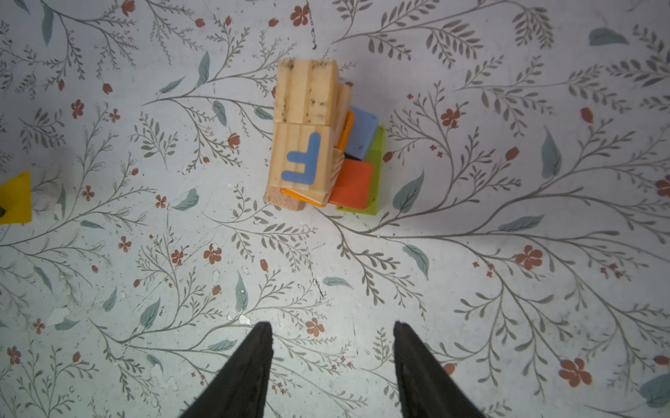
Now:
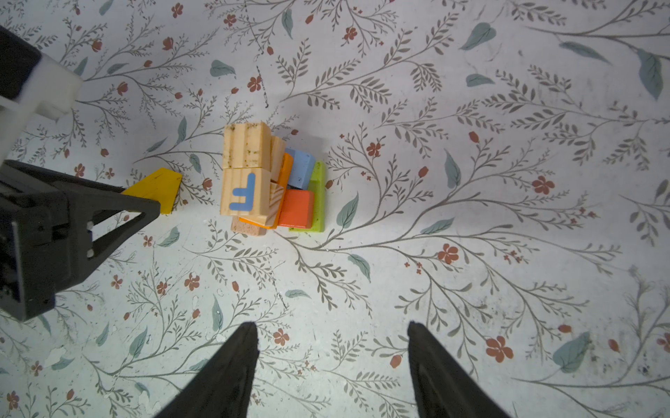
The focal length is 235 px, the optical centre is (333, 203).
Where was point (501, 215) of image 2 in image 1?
[607, 218]
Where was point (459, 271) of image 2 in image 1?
[540, 279]
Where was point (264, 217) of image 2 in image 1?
[323, 194]
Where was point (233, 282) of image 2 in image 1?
[262, 260]
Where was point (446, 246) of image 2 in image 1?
[528, 248]
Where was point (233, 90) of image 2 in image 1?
[272, 22]
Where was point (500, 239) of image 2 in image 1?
[600, 247]
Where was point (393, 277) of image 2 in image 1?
[456, 277]
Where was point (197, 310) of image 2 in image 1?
[218, 287]
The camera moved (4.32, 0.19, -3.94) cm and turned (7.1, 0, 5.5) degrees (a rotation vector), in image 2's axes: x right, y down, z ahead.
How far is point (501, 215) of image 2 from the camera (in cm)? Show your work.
Match in image 1: (607, 218)
Lens distortion: small
Without the rotation = (607, 218) rotated by (-7.1, 0, -5.5) degrees = (611, 221)
Disparity in x = 611 - 501 = 110 px
Pixels from centre = 611 - 333 = 278 px
Depth = (focal length * move right - pixels from centre * move ahead) / disparity = (235 * 4.32 - 278 * (-3.94)) / 110 = (1015.2 - (-1095.32)) / 110 = 2110.52 / 110 = 19.2 cm
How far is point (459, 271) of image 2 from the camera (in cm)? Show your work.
Match in image 1: (540, 279)
Lens distortion: small
Without the rotation = (540, 279) rotated by (-7.1, 0, -5.5) degrees = (557, 291)
Disparity in x = 557 - 459 = 98 px
Pixels from centre = 557 - 333 = 224 px
Depth = (focal length * move right - pixels from centre * move ahead) / disparity = (235 * 4.32 - 224 * (-3.94)) / 98 = (1015.2 - (-882.56)) / 98 = 1897.76 / 98 = 19.4 cm
